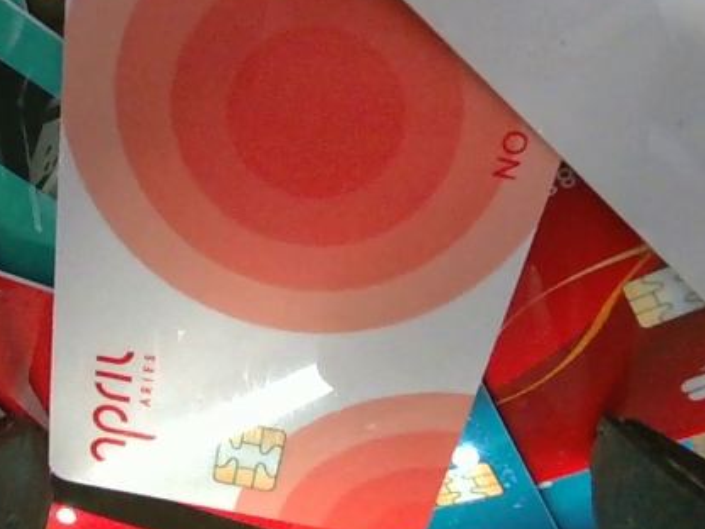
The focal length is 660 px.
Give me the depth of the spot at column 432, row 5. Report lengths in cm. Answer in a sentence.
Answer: In this image, the depth of the spot at column 432, row 5 is roughly 6.4 centimeters.
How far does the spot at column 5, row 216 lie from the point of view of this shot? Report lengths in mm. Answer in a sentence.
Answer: The distance from the camera to the spot at column 5, row 216 is 79 millimeters.
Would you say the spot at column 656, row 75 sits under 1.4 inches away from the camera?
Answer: no
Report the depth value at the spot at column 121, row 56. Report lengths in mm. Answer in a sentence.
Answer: The spot at column 121, row 56 lies at roughly 66 millimeters from the camera.
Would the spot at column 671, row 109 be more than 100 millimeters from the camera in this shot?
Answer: no
